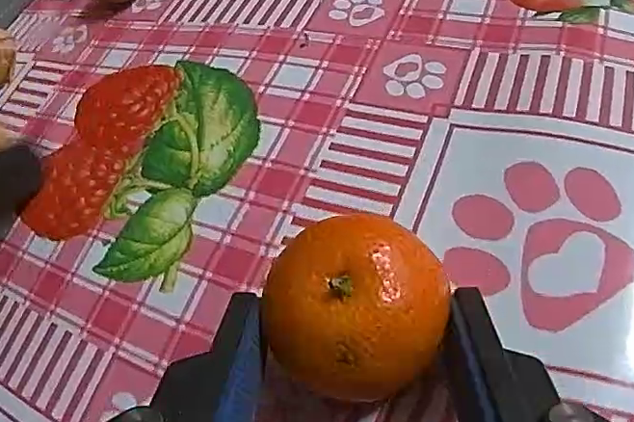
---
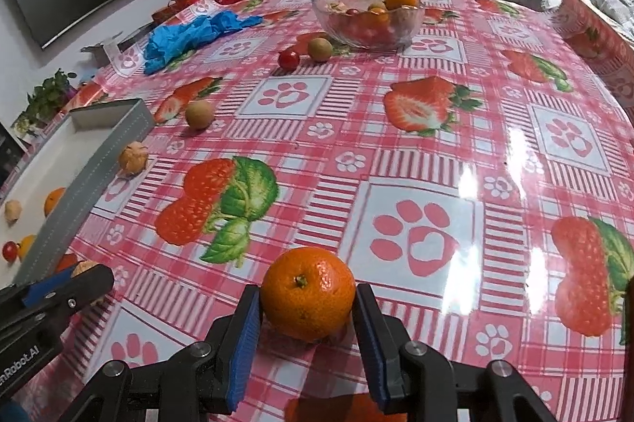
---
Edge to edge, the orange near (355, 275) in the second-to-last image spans 4 cm.
